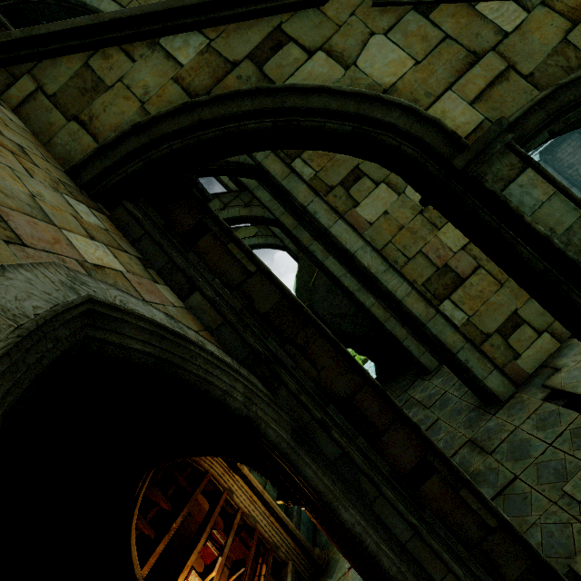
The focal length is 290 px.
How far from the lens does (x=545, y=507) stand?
4.43m

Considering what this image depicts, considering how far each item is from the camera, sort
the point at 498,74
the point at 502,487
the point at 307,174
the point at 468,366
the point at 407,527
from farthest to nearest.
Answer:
the point at 307,174, the point at 468,366, the point at 502,487, the point at 498,74, the point at 407,527

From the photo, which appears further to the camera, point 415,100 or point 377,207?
point 377,207

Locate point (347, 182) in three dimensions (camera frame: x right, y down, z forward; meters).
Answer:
(1.52, -2.91, 7.78)

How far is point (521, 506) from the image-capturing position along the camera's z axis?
186 inches

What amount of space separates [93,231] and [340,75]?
3364mm

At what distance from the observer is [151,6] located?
12.0 ft

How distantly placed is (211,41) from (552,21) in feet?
13.6

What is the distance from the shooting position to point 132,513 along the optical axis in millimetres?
3619

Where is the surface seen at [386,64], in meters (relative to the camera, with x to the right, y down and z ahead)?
(1.17, -2.75, 3.54)

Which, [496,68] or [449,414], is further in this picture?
[449,414]

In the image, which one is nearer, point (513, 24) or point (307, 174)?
point (513, 24)

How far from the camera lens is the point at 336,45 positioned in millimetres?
3617

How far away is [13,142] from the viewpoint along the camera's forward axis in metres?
2.98

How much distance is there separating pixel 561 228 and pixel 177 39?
513 cm

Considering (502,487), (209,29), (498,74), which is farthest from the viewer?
(502,487)

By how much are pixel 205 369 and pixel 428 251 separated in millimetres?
6668

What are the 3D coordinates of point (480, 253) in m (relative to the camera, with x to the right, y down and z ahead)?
(4.80, -0.93, 7.32)

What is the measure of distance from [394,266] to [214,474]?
6.79 meters

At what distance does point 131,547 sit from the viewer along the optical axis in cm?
358

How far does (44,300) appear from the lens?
1.44 meters

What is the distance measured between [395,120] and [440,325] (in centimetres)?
528

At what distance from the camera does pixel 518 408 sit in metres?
6.38
